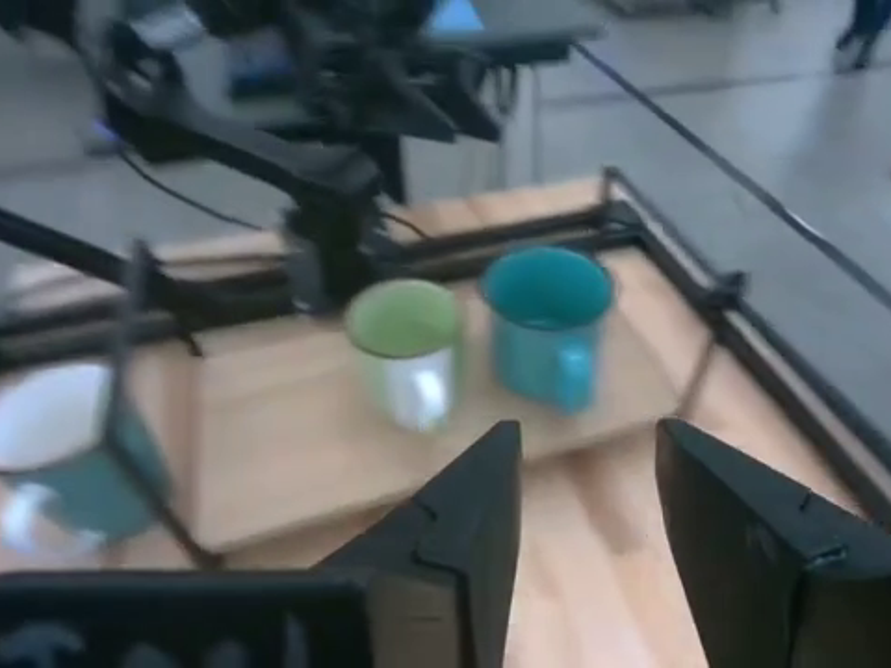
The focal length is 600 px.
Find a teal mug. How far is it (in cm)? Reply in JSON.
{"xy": [548, 288], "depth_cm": 54.7}
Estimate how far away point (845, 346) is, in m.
2.075
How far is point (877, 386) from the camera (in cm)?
194.4
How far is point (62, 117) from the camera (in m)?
2.999
